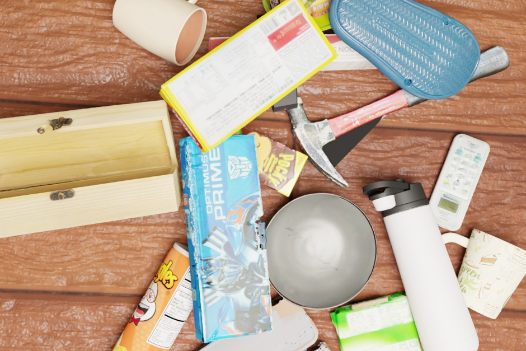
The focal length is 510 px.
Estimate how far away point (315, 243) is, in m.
0.651
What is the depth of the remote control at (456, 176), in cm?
71.8
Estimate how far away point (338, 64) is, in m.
0.672
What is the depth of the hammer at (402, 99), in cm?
71.9
